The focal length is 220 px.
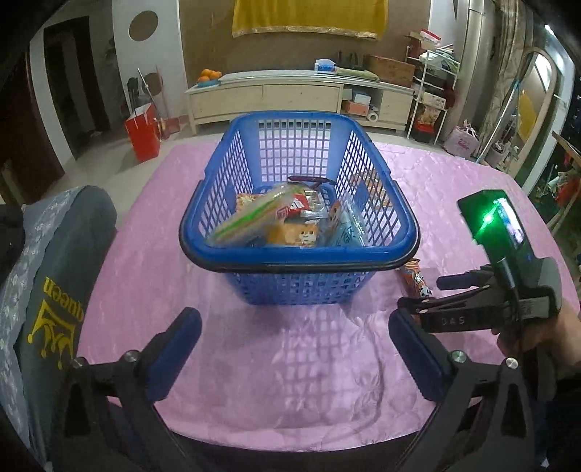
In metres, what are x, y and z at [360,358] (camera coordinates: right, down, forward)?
(0.070, 0.120, 0.204)

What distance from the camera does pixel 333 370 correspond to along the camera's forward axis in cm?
19.7

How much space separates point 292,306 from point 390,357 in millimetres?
124

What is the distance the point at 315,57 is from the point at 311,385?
1971mm

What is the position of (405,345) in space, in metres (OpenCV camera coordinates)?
(0.051, 0.046, 0.085)

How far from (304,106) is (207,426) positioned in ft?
5.526

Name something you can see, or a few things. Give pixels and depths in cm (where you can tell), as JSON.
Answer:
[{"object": "blue basket", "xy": [217, 232], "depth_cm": 14.0}, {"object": "grey cushion", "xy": [54, 268]}, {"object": "low pale cabinet", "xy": [290, 97], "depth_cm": 130.7}]

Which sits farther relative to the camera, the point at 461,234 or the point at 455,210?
the point at 455,210

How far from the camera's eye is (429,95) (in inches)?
45.78

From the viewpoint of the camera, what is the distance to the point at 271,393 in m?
0.182

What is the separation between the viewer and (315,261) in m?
0.132

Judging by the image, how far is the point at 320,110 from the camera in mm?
1396

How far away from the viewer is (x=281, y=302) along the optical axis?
232mm

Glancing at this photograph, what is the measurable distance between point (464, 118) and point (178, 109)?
2503 millimetres

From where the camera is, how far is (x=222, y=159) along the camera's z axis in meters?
0.214

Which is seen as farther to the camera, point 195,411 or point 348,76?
point 348,76

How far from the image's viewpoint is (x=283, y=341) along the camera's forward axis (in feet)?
0.711

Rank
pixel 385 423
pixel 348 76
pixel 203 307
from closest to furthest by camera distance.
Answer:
1. pixel 385 423
2. pixel 203 307
3. pixel 348 76
